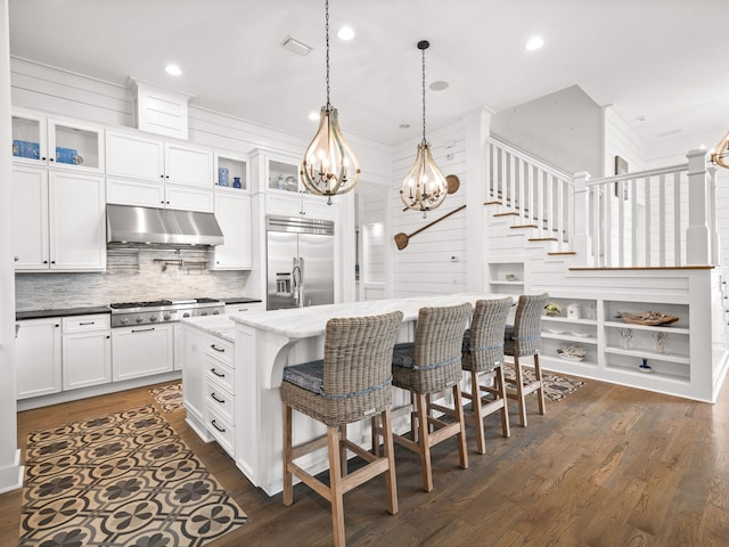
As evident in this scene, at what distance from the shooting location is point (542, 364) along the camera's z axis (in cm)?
462

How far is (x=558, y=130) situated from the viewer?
6586mm

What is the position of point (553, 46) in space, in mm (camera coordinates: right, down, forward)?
(1897, -2287, 3793)

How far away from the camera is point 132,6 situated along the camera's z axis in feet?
10.1

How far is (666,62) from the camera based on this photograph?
14.3 feet

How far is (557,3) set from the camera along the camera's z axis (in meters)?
3.17

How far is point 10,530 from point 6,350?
937 millimetres

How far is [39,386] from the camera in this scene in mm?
3443

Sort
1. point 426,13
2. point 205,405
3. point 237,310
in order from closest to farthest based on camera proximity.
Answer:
point 205,405, point 426,13, point 237,310

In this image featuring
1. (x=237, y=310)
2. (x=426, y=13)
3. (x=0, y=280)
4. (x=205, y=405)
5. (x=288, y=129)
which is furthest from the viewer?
(x=288, y=129)

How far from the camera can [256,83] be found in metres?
4.42

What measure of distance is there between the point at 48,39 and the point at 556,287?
586 centimetres

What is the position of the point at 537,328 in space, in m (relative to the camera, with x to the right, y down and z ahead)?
(1.44, 0.46, 3.15)

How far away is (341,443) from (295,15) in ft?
11.2

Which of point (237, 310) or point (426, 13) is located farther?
point (237, 310)

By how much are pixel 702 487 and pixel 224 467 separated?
283cm

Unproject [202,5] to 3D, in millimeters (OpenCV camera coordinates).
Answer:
(-1337, -2209, 3104)

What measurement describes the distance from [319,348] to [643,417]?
2852 mm

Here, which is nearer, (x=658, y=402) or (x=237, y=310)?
(x=658, y=402)

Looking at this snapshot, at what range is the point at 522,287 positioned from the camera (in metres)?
5.10

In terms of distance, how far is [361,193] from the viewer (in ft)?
24.9

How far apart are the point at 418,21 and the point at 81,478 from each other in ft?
14.0

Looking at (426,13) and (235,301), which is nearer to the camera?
(426,13)
